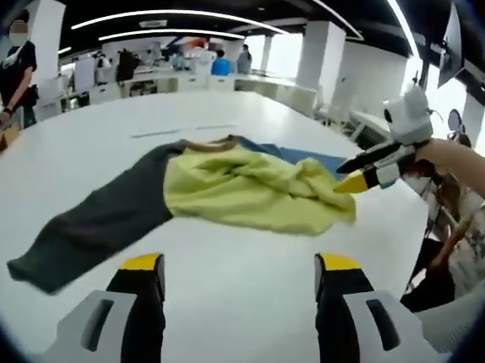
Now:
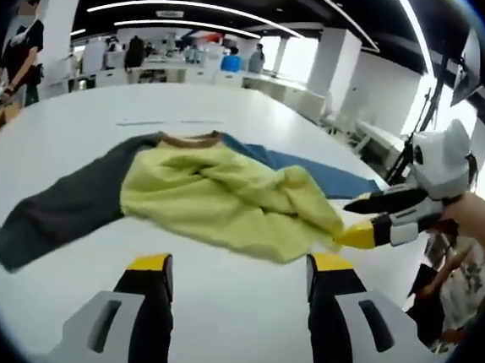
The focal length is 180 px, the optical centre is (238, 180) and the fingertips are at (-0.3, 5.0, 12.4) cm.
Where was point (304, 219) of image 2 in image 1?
[324, 200]
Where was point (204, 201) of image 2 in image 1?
[243, 194]
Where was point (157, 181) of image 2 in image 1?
[198, 182]
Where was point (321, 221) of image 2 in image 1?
[338, 201]
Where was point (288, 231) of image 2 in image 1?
[314, 211]
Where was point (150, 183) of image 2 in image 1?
[193, 184]
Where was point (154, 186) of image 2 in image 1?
[196, 186]
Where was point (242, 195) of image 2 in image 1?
[274, 185]
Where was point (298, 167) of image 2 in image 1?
[311, 159]
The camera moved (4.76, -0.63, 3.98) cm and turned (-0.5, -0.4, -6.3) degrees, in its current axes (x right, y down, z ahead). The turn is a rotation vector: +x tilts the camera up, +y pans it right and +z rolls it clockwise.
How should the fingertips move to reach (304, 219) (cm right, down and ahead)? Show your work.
Match in image 1: (324, 200)
Lens distortion: too large to triangulate
Estimated depth ≈ 22.3 cm
Right of the camera ≈ 8.8 cm
Down from the camera ≈ 5.1 cm
From the fingertips = (right, down, depth) − fingertips = (8.8, 5.1, 22.3) − (-0.3, 5.0, 12.4) = (9.1, 0.1, 9.9) cm
If I closed now, would that point be between the fingertips? no
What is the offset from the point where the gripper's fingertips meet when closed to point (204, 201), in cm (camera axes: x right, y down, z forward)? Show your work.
Match in image 1: (243, 194)
Lens distortion: small
Without the rotation = (243, 194) rotated by (0.5, 0.4, 6.3) degrees = (243, 193)
Parallax in x = 243 − 204 = 39 px
Pixels from centre = 243 − 238 = 5 px
Depth = (focal length × move right − pixels from centre × move ahead) / parallax = (180 × 4.76 − 5 × 3.98) / 39 = (856.8 − 19.9) / 39 = 836.9 / 39 = 21.5 cm
Right of the camera = (x − centre x) × depth / focal length = (204 − 238) × 21.5 / 180 = -4.1 cm
Down from the camera = (y − centre y) × depth / focal length = (201 − 180) × 21.5 / 180 = 2.5 cm
From the fingertips = (right, down, depth) − fingertips = (-4.1, 2.5, 21.5) − (-0.3, 5.0, 12.4) = (-3.8, -2.5, 9.1) cm
If I closed now, would that point be between the fingertips? no
